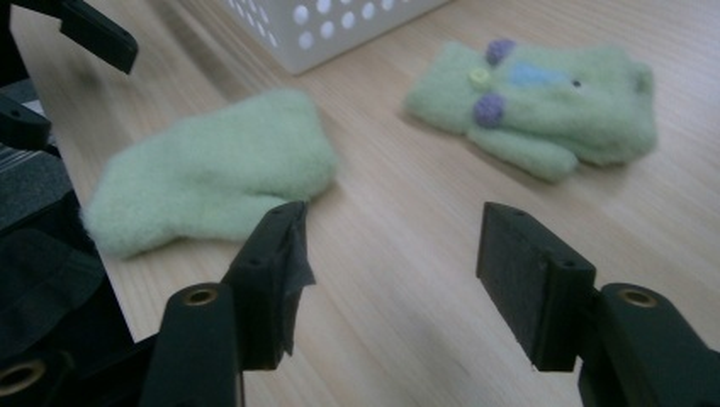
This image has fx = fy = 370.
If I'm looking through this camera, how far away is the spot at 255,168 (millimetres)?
163 millimetres

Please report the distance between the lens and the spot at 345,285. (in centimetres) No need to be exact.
16 centimetres

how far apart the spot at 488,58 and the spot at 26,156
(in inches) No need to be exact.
56 inches

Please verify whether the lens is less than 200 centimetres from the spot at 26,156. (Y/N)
Y

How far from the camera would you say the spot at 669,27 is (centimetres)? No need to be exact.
23 centimetres

